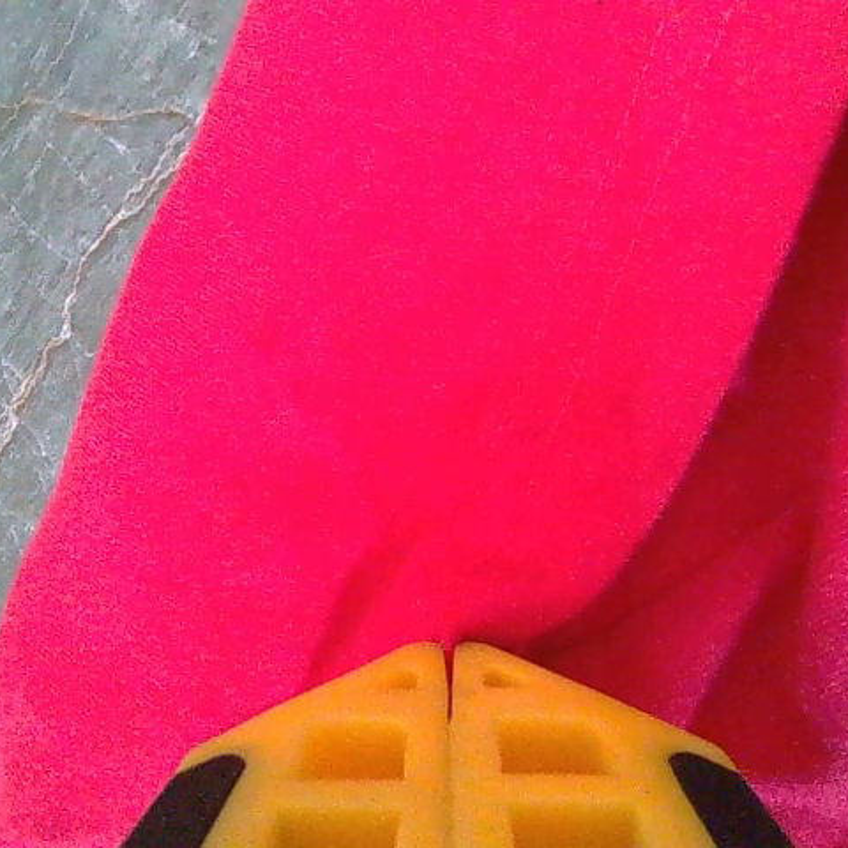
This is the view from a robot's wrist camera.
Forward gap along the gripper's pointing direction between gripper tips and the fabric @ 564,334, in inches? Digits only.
0.8
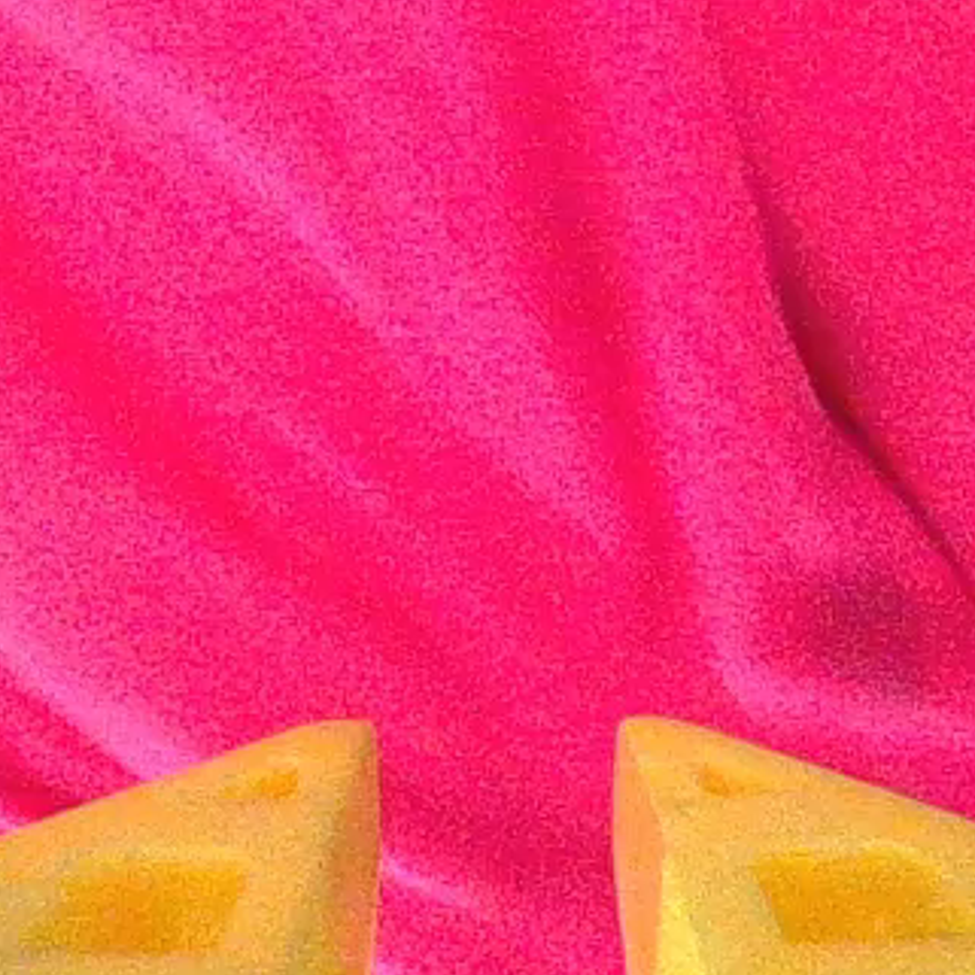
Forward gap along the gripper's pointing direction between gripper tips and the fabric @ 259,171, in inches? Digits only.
3.1
